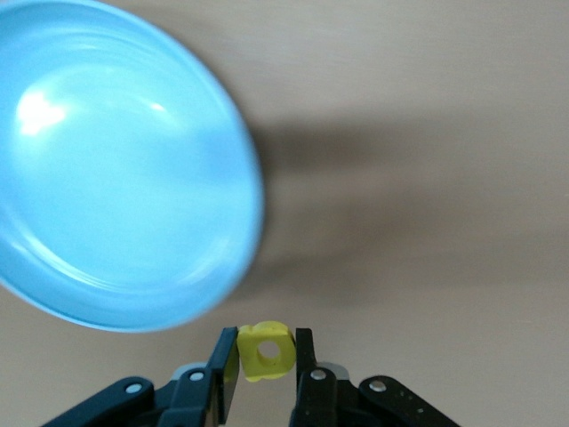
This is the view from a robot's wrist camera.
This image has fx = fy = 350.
**Can you tell how far the surface at column 272, row 49 is from the camera in m? No need to be exact. Just the number.**
0.19

**How far would I have to move to get from the surface at column 272, row 49 to the surface at column 500, row 184 in a straight line in m? No need to be exact. Just the number.**
0.15

**Check which of the surface at column 225, row 231 and the surface at column 59, row 374 is farther from the camera.**
surface at column 59, row 374

**What is the distance between the surface at column 65, row 35 and the surface at column 340, row 228, measured point to point in m? No need to be exact. Just the number.**
0.19

**Looking at this photo, what's the depth of the surface at column 340, row 228 in m? No need to be exact. Just the number.**
0.22

**Tell me the distance between the surface at column 225, row 231 and the surface at column 59, row 374. Report lengths in m. No need to be exact. Just the number.**
0.21

**Can you tell how far the surface at column 500, row 184 is from the camera in m? No need to be exact. Just the number.**
0.20

**Along the viewing direction, how far away is the surface at column 180, row 68 in m? No need to be exact. Just the number.**
0.18

